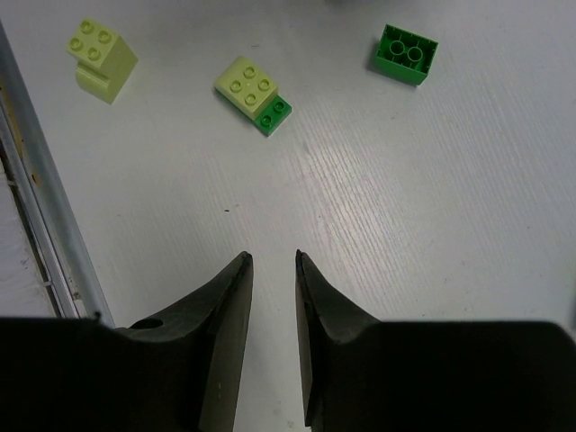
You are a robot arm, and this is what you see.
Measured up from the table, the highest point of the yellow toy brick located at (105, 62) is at 43 mm.
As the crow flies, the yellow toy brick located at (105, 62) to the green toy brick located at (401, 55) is 244 mm.
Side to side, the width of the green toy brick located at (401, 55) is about 47 mm.
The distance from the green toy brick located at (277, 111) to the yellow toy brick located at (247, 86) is 33 mm.
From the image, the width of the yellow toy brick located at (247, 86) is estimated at 45 mm.
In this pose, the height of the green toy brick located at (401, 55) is 24 mm.
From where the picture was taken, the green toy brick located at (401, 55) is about 299 mm away.
